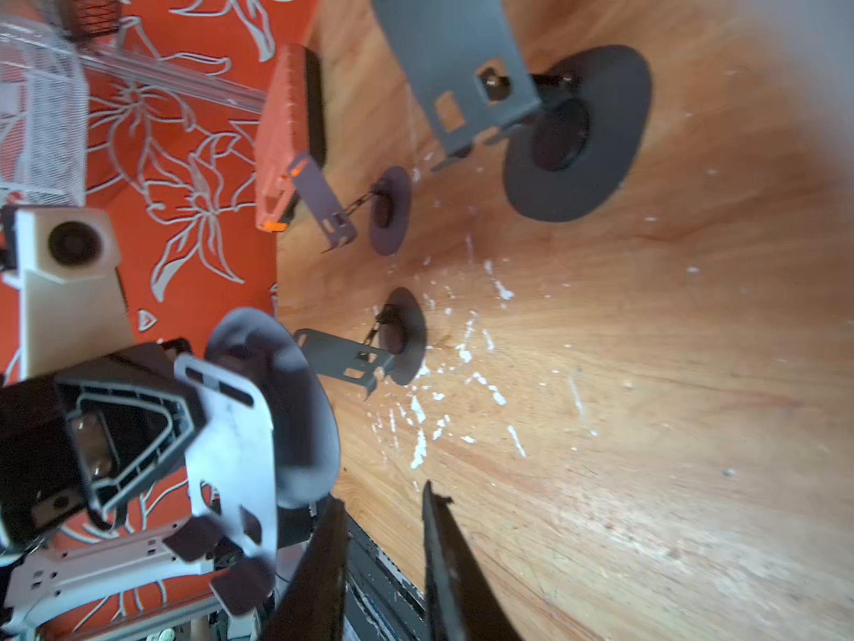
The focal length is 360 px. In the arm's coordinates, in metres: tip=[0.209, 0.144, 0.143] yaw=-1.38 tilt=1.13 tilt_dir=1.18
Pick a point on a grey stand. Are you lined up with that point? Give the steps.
Grey stand: at (576, 133)
Spot straight below the gripper: (650, 445)
Gap right in the image ≈ -0.028 m
Gap up in the image ≈ 0.145 m
Image right, in the arm's axes = (cos(yaw), sin(yaw)) = (cos(-1.38), sin(-1.38)) = (0.190, -0.982)
Image up, in the arm's axes = (-sin(yaw), cos(yaw)) = (0.982, 0.190)
Move = gap right × image right + gap up × image up = -0.028 × (0.190, -0.982) + 0.145 × (0.982, 0.190) = (0.137, 0.055) m
Goal = tip + move = (0.209, 0.144) + (0.137, 0.055) = (0.346, 0.199) m
Distance to move = √(0.137² + 0.055²) = 0.148 m
Lined up (within 0.02 m)? 0.148 ≥ 0.02, so no
